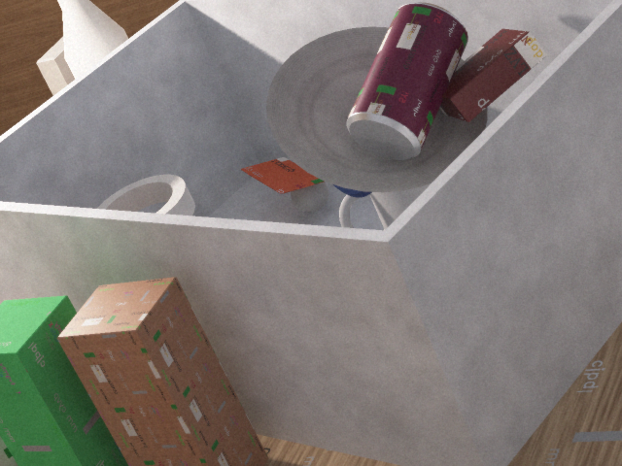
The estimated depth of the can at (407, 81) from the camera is 1.25 meters.
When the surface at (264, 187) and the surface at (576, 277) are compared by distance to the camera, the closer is the surface at (576, 277).
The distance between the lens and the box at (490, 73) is 1.25 meters.
